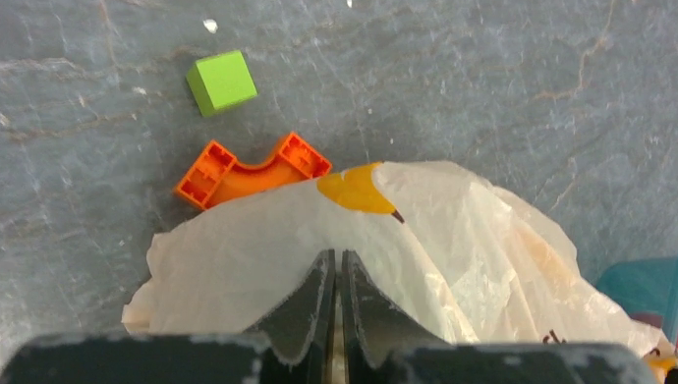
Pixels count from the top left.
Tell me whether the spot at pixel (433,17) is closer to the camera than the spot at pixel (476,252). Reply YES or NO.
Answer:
NO
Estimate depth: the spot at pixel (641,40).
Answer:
About 48.7 cm.
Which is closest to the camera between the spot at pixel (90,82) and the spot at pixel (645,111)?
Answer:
the spot at pixel (90,82)
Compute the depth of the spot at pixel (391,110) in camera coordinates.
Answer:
Looks like 30.2 cm.
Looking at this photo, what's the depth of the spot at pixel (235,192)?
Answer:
Roughly 23.1 cm.
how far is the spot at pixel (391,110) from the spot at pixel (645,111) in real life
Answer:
Roughly 36.7 cm.
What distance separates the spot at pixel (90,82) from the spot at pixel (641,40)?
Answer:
It's about 55.8 cm.
